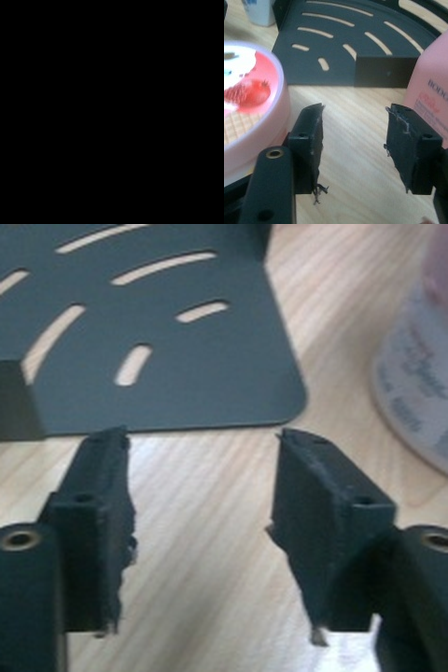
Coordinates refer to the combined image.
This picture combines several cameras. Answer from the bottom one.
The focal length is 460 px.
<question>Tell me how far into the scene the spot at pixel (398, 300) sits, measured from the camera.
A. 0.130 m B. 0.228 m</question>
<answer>B. 0.228 m</answer>
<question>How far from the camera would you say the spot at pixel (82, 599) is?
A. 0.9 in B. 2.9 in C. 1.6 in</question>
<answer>B. 2.9 in</answer>
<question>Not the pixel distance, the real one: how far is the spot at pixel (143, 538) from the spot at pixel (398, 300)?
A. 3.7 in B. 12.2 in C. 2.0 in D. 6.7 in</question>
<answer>D. 6.7 in</answer>
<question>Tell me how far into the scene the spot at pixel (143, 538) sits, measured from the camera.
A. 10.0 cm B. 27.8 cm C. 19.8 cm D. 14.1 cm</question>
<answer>D. 14.1 cm</answer>
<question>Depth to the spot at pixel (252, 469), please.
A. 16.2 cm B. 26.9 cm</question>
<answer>A. 16.2 cm</answer>
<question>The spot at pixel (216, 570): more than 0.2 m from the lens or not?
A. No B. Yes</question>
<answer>A. No</answer>
